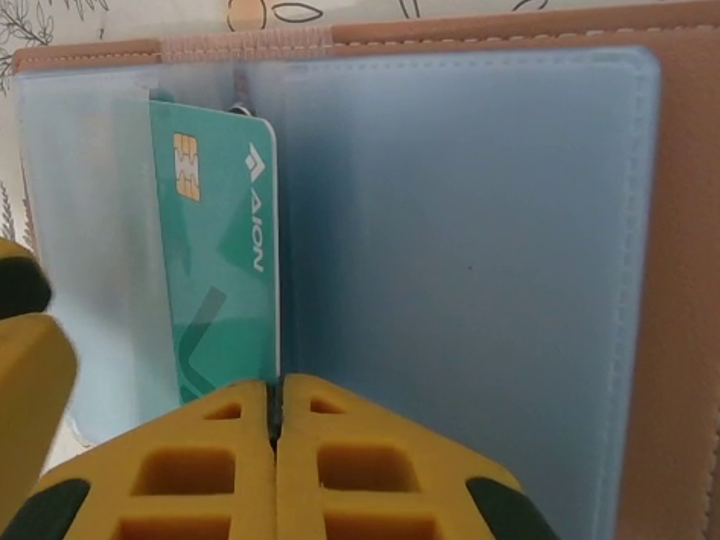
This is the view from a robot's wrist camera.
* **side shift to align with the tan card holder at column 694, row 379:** right: 54 mm
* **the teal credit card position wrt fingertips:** left: 9 mm, up: 36 mm and forward: 17 mm
